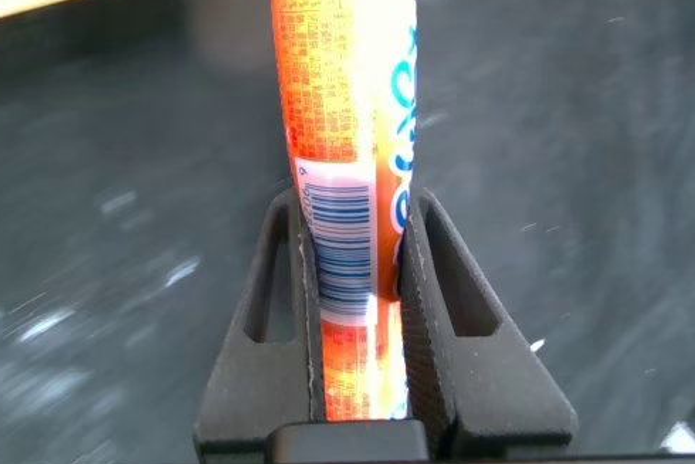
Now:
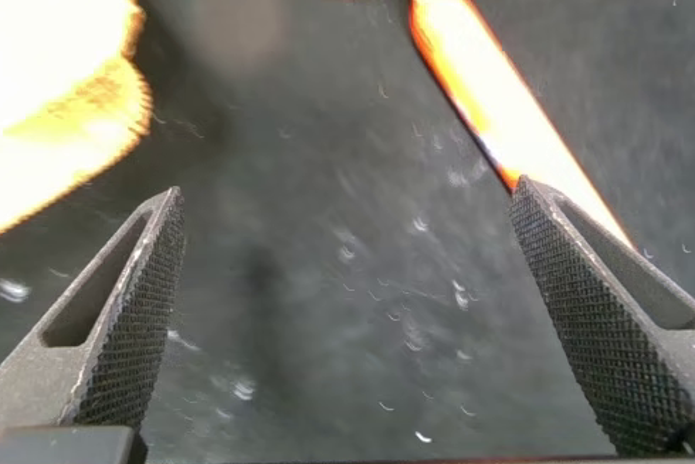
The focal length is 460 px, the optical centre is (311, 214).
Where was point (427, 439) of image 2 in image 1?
hidden
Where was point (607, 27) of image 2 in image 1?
[562, 24]
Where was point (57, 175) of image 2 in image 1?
out of view
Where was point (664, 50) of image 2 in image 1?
[593, 60]
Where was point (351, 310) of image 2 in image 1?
hidden
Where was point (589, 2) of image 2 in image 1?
out of view
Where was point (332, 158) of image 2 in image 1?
hidden
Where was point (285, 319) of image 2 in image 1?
[234, 212]
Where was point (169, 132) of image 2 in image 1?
out of view
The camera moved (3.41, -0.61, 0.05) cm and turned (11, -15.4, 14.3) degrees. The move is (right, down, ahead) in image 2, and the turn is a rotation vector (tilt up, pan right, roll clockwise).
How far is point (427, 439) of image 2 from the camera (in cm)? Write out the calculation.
Same point in image 1: hidden, so can't triangulate
Depth ≈ 18.7 cm
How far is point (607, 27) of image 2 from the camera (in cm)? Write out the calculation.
Same point in image 1: (562, 24)
Lens distortion: small
Without the rotation = (562, 24) rotated by (-11, 15.4, -14.3) degrees = (668, 19)
Parallax in x = 668 - 607 = 61 px
Pixels from centre = 668 - 311 = 357 px
Depth = (focal length * move right - pixels from centre * move ahead) / parallax = (460 * 3.41 - 357 * 0.05) / 61 = (1568.6 - 17.85) / 61 = 1550.75 / 61 = 25.4 cm
